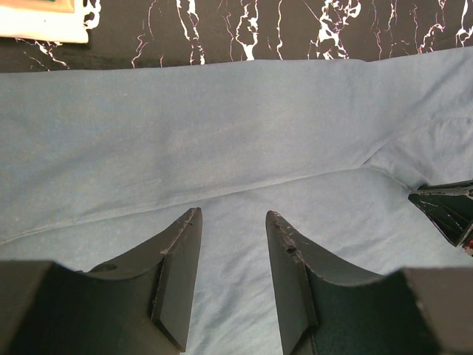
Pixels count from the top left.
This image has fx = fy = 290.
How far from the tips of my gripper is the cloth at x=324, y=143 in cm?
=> ~22.0 centimeters.
